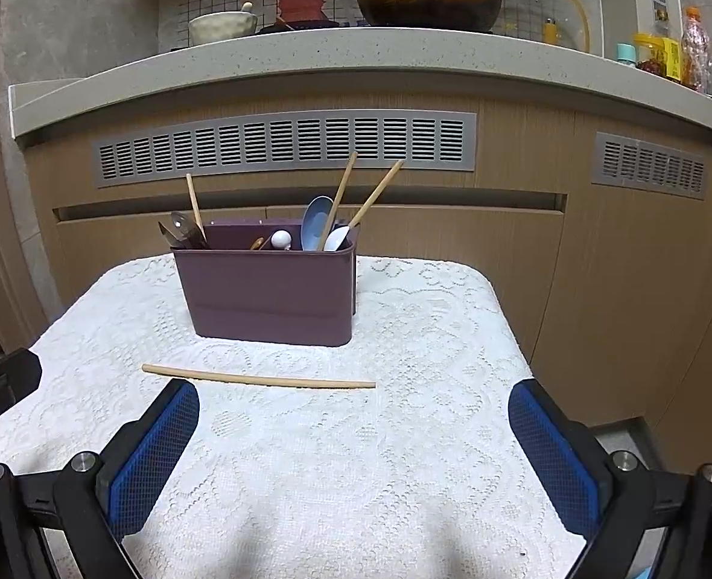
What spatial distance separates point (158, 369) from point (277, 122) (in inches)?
13.38

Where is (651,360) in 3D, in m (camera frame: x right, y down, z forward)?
(0.650, 0.166, 0.616)

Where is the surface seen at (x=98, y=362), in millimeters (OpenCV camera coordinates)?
(-287, 85, 337)

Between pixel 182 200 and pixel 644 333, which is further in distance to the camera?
pixel 644 333

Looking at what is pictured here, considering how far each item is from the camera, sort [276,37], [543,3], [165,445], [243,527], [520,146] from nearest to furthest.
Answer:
1. [165,445]
2. [243,527]
3. [276,37]
4. [520,146]
5. [543,3]

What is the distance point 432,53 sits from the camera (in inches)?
14.86

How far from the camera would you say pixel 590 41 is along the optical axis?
768 millimetres

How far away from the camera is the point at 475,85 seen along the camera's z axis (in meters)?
0.415

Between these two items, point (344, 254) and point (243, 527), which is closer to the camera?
point (243, 527)

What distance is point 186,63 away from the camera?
388 mm

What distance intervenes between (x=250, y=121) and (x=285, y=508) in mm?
450

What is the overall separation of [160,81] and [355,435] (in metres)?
0.494

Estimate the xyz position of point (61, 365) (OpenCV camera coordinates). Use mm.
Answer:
(-341, 93, 325)

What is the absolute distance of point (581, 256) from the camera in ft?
1.699

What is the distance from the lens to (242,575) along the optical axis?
169mm

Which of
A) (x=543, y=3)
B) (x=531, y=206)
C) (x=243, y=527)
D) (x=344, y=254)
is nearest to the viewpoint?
(x=243, y=527)

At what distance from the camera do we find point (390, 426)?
284mm

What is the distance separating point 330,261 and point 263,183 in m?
0.227

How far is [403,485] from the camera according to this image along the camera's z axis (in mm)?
234

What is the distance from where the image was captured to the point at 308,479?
0.786ft

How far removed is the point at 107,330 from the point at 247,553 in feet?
1.101

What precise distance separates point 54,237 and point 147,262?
0.824 feet
